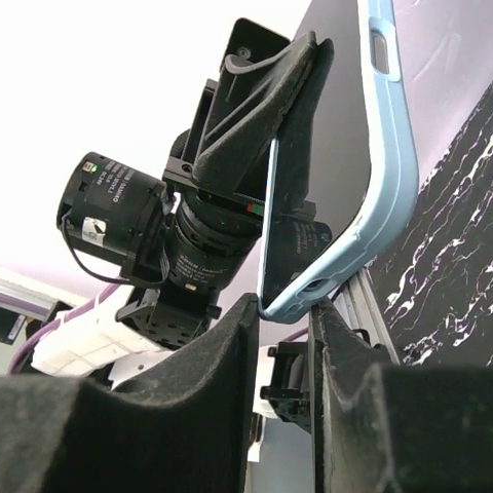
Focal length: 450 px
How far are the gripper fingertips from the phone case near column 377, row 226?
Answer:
2.5 inches
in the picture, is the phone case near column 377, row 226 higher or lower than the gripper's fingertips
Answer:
higher
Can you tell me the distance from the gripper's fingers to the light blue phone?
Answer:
2.2 inches
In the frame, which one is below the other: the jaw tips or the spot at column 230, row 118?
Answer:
the jaw tips
